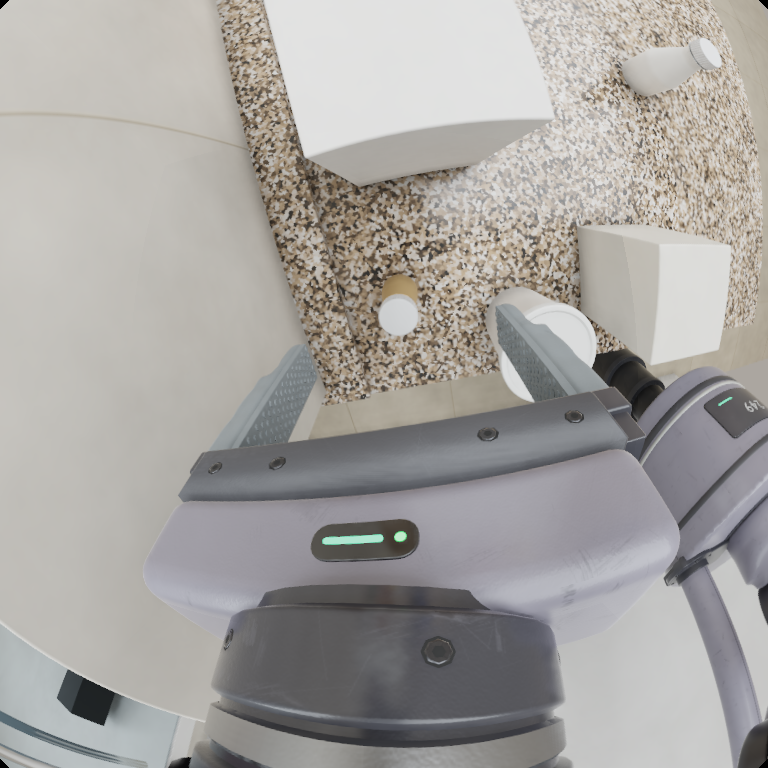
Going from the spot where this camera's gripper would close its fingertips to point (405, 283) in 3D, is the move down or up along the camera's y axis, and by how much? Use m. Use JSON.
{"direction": "up", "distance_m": 0.078}

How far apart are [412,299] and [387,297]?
0.02 metres

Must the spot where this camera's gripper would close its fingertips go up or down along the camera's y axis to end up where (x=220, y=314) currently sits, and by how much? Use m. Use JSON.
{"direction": "up", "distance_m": 0.028}

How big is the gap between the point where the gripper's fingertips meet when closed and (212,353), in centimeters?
13.1

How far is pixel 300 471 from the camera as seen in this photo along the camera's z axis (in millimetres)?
71

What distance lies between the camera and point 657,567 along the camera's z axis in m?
0.03

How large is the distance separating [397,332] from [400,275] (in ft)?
0.31

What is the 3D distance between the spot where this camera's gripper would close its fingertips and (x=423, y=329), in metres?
0.20

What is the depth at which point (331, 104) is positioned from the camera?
0.11 metres

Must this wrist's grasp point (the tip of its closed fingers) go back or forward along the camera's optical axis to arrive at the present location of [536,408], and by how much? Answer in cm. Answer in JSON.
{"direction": "back", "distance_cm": 11.4}

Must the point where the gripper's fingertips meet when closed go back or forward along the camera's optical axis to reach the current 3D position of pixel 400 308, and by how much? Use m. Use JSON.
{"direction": "forward", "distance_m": 0.085}

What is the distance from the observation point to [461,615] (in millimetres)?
32

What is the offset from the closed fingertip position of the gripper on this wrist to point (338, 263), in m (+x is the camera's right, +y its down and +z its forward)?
(-0.062, -0.112, 0.163)

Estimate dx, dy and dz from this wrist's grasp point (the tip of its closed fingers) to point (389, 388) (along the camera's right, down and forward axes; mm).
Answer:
(-3, 30, 241)

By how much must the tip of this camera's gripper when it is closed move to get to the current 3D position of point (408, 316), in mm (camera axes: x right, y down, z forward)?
(11, -34, 88)

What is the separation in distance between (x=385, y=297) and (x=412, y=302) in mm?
42

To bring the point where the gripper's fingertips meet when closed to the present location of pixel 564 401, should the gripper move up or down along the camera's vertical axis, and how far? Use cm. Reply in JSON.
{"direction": "down", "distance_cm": 2.8}

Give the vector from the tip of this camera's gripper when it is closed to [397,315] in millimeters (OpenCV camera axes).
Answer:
(1, -35, 88)

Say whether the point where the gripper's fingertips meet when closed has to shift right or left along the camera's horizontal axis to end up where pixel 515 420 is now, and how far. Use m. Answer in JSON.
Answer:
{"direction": "right", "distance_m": 0.019}

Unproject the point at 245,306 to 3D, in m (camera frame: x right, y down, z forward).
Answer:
(-0.118, -0.066, 0.254)
